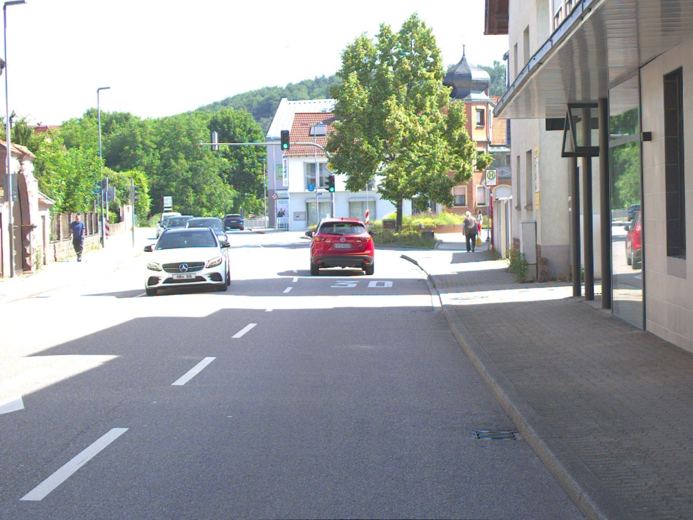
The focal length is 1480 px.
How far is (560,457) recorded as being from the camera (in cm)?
936

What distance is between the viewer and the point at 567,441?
981 centimetres

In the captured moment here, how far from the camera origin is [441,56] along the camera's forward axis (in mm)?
73225

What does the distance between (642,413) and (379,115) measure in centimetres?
6168

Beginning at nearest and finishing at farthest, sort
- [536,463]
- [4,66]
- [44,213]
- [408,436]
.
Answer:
[536,463] < [408,436] < [4,66] < [44,213]

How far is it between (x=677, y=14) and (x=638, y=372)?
3.37m

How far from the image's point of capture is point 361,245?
4166 centimetres

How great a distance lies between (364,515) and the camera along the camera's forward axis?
782cm

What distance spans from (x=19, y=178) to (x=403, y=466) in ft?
120

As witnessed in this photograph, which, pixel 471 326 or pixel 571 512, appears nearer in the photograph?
pixel 571 512

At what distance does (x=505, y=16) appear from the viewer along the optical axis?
41632 mm

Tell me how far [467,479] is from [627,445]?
1247 millimetres

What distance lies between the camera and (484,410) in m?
12.3

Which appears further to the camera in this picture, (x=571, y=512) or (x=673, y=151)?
(x=673, y=151)

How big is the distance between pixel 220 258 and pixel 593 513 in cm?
2700

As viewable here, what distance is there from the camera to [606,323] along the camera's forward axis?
19.7m

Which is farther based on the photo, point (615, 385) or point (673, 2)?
point (615, 385)

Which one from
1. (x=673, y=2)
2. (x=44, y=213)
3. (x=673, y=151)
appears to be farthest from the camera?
(x=44, y=213)

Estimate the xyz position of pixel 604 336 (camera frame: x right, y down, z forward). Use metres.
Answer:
(3.06, 0.91, 17.57)

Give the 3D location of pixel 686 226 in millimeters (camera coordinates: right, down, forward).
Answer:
(3755, -368, 16320)

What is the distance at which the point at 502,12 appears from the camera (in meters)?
41.9

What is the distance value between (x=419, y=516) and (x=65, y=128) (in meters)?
50.8

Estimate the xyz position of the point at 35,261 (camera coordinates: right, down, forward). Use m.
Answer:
(-9.41, 0.05, 45.10)
